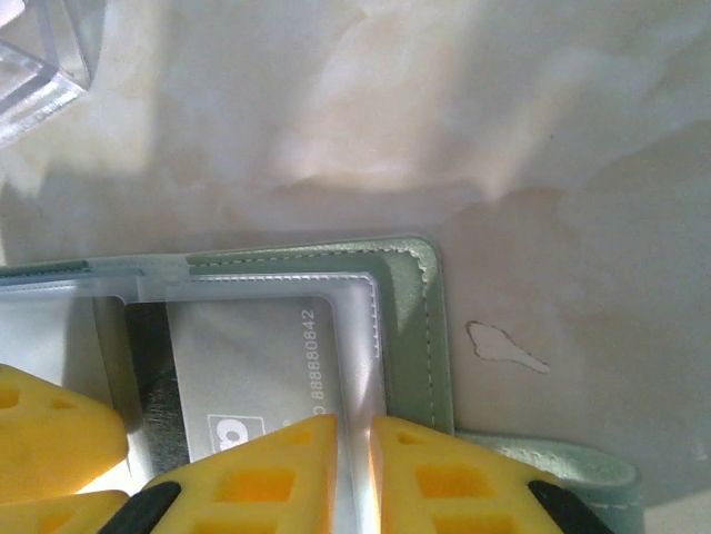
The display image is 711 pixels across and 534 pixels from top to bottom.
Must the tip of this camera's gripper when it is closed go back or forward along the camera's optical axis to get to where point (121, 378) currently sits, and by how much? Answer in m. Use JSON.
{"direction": "forward", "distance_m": 0.023}

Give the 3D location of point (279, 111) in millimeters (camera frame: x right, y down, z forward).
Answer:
(-16, -34, 93)

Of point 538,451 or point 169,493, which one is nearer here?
point 169,493

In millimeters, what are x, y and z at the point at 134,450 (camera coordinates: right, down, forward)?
(-63, 50, 123)

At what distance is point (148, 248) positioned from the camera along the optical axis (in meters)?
0.116

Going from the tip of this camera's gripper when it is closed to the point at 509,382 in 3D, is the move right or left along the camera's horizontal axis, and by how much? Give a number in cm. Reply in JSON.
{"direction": "right", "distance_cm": 2.9}

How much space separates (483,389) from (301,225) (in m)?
0.051

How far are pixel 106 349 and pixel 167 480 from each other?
2.54 inches

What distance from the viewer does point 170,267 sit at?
0.344 ft

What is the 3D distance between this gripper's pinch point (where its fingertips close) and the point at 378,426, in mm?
13

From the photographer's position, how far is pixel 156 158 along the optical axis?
0.109m

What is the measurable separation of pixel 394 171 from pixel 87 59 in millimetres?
89

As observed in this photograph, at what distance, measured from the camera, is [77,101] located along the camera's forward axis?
0.116 metres

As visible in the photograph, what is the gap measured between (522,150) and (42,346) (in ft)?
0.445

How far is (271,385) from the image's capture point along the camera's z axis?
10.0cm

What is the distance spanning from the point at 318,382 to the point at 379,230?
3.6 centimetres

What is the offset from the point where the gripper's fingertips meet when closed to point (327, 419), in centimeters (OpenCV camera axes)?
(-0.6, -0.6, -0.8)

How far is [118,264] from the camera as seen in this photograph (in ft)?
0.382

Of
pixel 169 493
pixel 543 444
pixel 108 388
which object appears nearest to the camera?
pixel 169 493

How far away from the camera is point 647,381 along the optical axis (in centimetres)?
7.5

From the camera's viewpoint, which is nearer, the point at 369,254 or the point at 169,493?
the point at 169,493

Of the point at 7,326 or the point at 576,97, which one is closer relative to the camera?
the point at 576,97

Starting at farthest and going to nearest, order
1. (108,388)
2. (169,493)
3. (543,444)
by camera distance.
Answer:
1. (108,388)
2. (543,444)
3. (169,493)

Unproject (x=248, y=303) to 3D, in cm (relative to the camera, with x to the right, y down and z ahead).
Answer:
(-2.4, 0.7, 9.8)

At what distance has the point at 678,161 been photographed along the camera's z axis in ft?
0.220

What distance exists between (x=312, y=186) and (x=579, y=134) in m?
0.051

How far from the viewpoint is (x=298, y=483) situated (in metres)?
0.065
